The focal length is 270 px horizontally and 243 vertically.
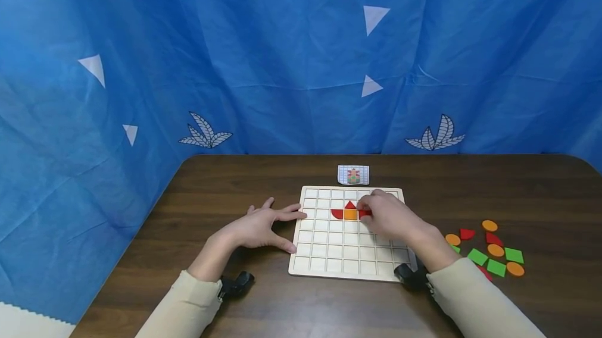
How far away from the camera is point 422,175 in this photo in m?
0.644

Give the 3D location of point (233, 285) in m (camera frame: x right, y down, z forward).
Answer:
(-0.108, 0.209, 0.453)

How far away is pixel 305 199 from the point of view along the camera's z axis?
61.1cm

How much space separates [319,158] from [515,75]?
45.5 centimetres

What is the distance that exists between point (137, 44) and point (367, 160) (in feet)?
1.865

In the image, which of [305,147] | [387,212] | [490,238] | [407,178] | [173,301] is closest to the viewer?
[173,301]

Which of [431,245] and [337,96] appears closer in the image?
[431,245]

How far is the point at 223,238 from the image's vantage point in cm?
45.1

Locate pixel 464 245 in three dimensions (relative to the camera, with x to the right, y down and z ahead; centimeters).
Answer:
(29.9, 15.3, 49.8)

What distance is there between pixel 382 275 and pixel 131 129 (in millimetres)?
545

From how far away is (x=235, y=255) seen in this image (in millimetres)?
522

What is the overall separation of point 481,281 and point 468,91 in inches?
15.91

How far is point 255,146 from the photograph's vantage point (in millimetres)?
733

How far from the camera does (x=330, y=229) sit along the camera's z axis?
0.552 m

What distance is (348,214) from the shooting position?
0.570 m

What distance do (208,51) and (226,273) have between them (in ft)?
1.518

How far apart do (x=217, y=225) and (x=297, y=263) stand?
19.7 cm

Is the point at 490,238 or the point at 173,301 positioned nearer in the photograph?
the point at 173,301

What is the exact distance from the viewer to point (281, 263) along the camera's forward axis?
0.506m

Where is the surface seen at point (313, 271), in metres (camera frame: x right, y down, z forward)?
(0.022, 0.200, 0.493)

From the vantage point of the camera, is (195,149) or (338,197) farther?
(195,149)

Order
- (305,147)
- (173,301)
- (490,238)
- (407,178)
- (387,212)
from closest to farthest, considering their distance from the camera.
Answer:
(173,301) → (387,212) → (490,238) → (407,178) → (305,147)

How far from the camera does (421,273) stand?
44.3cm
